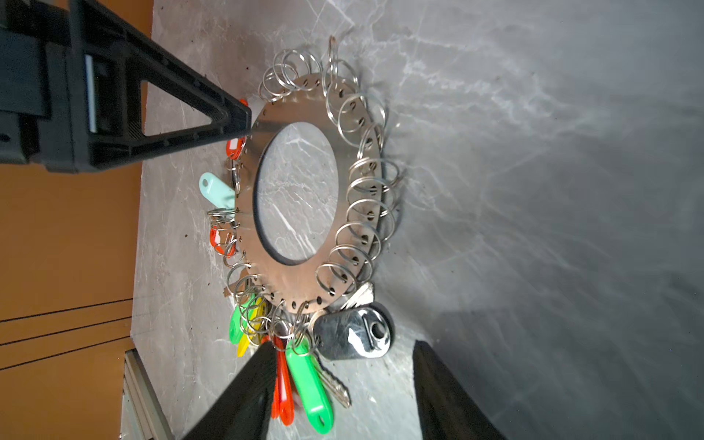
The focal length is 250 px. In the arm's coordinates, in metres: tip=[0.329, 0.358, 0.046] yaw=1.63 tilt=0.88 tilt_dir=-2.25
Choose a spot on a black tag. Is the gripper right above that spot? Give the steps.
Black tag: at (354, 334)
Going straight down, the gripper lands at: (380, 331)
Offset right in the picture ≈ -0.014 m
Offset up in the picture ≈ -0.005 m
Picture right, in the arm's axes = (cos(yaw), sin(yaw)) = (cos(1.63), sin(1.63)) = (-0.059, 0.998)
Picture up, in the arm's axes = (-sin(yaw), cos(yaw)) = (-0.998, -0.059)
Move = offset right × picture right + offset up × picture up = -0.014 × (-0.059, 0.998) + (-0.005) × (-0.998, -0.059) = (0.006, -0.014) m
Goal = tip + move = (0.329, 0.358) + (0.006, -0.014) = (0.335, 0.344) m
Length of the move = √(0.006² + (-0.014)²) = 0.015 m
Lined up (within 0.02 m)? 0.015 < 0.02, so yes
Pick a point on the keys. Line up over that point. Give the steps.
Keys: at (308, 384)
Going straight down, the gripper lands at: (380, 331)
Offset right in the picture ≈ -0.045 m
Offset up in the picture ≈ -0.036 m
Picture right, in the arm's axes = (cos(yaw), sin(yaw)) = (cos(1.63), sin(1.63)) = (-0.059, 0.998)
Picture up, in the arm's axes = (-sin(yaw), cos(yaw)) = (-0.998, -0.059)
Move = offset right × picture right + offset up × picture up = -0.045 × (-0.059, 0.998) + (-0.036) × (-0.998, -0.059) = (0.039, -0.043) m
Goal = tip + move = (0.329, 0.358) + (0.039, -0.043) = (0.368, 0.315) m
Length of the move = √(0.039² + (-0.043)²) = 0.058 m
Lined up already (within 0.02 m)? 0.058 ≥ 0.02, so no
